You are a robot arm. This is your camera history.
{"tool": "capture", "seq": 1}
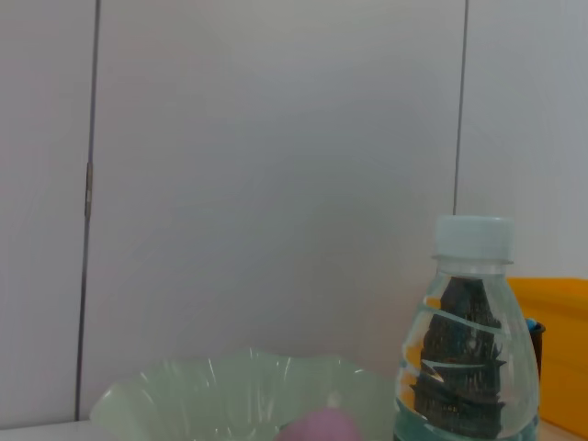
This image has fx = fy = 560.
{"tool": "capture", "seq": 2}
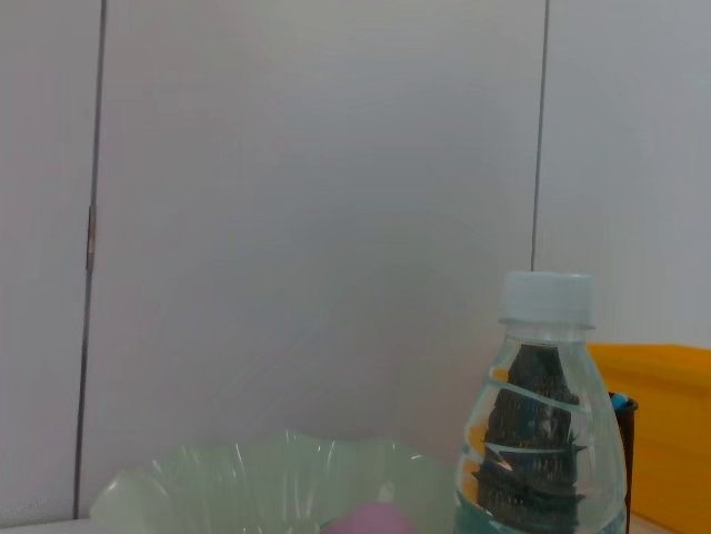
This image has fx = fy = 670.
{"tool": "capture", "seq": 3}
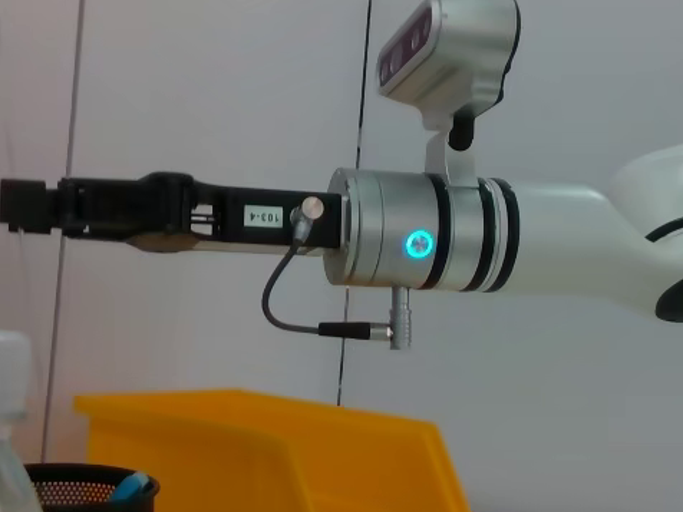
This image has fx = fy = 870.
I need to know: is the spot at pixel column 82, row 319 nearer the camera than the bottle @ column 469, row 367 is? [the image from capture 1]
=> No
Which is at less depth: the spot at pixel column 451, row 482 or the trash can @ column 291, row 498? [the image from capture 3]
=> The closer one is the trash can @ column 291, row 498.
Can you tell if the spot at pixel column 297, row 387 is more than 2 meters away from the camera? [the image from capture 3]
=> No
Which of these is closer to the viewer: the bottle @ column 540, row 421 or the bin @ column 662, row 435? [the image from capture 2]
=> The nearer one is the bottle.
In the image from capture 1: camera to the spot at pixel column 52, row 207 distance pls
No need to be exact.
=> Roughly 0.46 meters from the viewpoint.
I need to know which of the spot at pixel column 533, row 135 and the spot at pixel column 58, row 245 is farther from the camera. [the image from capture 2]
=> The spot at pixel column 533, row 135 is the more distant one.
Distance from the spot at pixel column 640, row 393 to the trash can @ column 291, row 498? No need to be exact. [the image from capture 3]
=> Looks like 0.49 meters.
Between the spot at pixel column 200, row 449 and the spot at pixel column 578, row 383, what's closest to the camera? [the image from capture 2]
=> Looks like the spot at pixel column 578, row 383.
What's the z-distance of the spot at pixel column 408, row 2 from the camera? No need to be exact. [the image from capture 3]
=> I'd say 0.96 meters.
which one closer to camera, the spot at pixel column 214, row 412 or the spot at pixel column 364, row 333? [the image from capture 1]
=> the spot at pixel column 214, row 412
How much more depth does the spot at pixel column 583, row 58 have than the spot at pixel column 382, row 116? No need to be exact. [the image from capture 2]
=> The spot at pixel column 583, row 58 sits 0.11 meters further back.
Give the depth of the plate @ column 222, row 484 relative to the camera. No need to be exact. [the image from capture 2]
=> Somewhere near 0.43 meters.
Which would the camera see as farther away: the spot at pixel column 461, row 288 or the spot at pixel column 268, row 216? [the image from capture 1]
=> The spot at pixel column 268, row 216 is further.
